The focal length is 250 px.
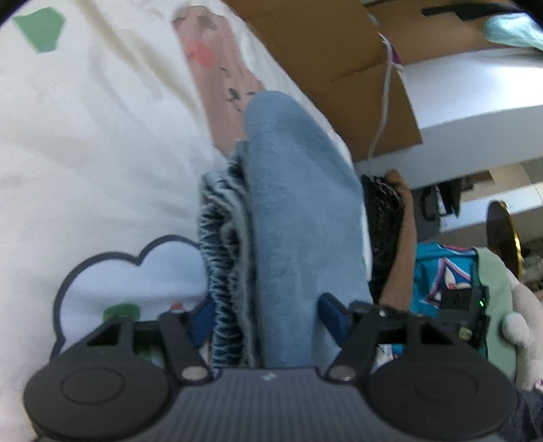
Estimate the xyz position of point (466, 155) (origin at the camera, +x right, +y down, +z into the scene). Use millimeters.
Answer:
(556, -227, 530)

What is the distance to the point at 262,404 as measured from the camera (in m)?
0.05

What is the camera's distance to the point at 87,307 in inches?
3.47

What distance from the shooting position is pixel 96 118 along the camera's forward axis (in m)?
0.09

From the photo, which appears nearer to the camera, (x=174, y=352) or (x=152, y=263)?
(x=174, y=352)

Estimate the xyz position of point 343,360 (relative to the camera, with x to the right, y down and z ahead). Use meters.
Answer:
(0.020, 0.036, 0.063)

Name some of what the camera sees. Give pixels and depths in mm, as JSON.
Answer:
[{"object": "pink cloth", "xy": [217, 78], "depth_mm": 187}]

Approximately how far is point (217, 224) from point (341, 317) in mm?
93

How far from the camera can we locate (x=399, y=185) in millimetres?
528

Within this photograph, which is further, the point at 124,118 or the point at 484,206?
the point at 484,206

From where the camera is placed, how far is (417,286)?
701 mm

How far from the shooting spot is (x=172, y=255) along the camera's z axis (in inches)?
5.36

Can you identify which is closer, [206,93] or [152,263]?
[152,263]

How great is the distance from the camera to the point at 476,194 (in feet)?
7.54

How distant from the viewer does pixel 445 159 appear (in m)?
0.56

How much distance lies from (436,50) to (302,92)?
54.5 centimetres

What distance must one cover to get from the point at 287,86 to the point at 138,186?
13.06 inches

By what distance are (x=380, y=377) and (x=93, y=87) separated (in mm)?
171
